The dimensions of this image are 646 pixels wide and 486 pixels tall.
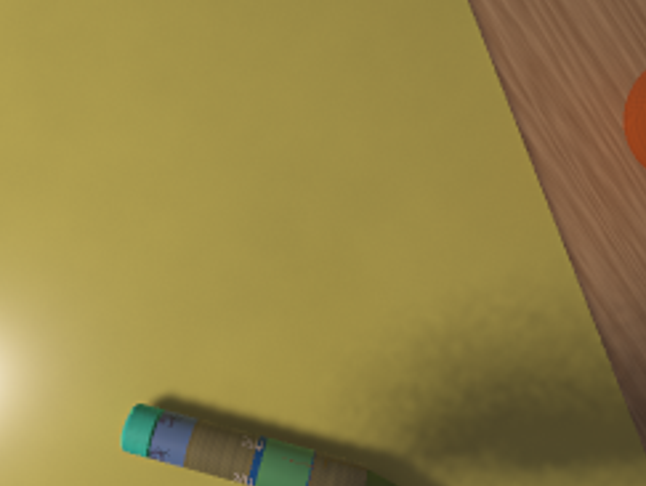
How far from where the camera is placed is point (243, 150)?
0.185 m

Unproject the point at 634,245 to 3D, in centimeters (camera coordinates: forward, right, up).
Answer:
(18.4, 9.2, -0.1)

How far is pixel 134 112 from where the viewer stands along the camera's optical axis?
0.186 metres

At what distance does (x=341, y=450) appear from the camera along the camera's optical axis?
179mm

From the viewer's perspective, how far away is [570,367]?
0.180 meters

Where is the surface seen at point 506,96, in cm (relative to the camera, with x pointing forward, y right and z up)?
(18.7, 5.5, 4.3)

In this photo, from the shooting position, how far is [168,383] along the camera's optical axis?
0.592 feet

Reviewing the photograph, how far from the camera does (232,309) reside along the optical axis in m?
0.182

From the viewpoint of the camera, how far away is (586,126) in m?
0.186

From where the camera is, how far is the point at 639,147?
0.181 metres
